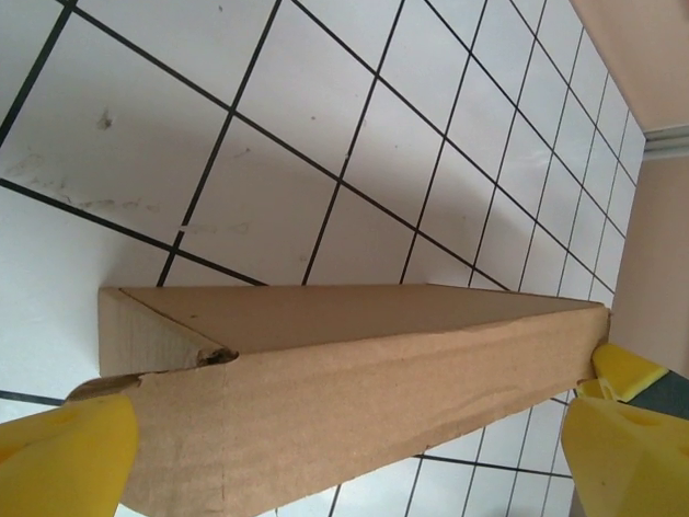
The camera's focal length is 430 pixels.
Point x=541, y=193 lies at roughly 552 mm from the camera.
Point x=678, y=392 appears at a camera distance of 256 mm.
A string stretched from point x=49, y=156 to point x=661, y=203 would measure 922 mm.
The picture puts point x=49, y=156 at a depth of 226 mm.
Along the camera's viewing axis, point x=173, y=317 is 169 mm out.
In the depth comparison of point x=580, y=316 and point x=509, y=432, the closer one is point x=580, y=316.
